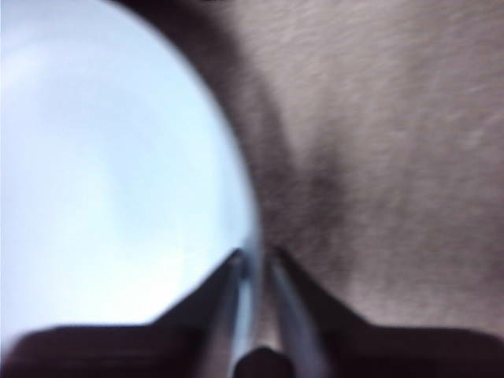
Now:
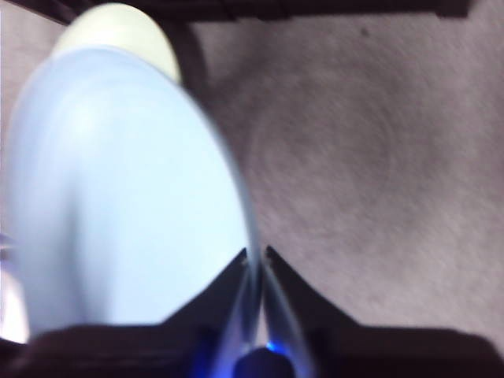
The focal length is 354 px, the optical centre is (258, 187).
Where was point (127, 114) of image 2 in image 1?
out of view
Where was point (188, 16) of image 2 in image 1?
out of view
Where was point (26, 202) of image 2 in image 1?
out of view
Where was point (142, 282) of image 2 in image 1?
out of view
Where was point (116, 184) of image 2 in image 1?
out of view
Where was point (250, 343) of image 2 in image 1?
moved
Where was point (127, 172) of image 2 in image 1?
out of view
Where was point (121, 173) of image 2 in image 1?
out of view
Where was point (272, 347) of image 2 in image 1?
on the gripper
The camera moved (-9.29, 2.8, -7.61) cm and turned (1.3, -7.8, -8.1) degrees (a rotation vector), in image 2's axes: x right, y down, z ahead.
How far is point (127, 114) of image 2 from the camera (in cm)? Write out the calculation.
Same point in image 1: out of view, so can't triangulate
Depth: about 18.0 cm
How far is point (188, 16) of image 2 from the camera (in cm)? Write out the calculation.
Same point in image 1: out of view, so can't triangulate
Depth: about 29.4 cm
